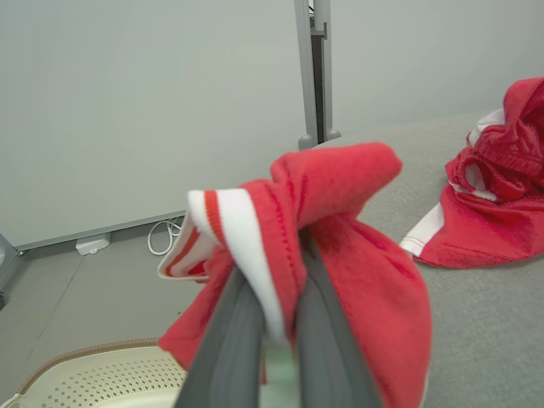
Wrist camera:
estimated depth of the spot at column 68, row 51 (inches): 22.4
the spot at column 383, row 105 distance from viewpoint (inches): 28.6
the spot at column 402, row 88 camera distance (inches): 27.6
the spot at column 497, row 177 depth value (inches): 9.1
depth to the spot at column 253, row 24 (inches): 23.0
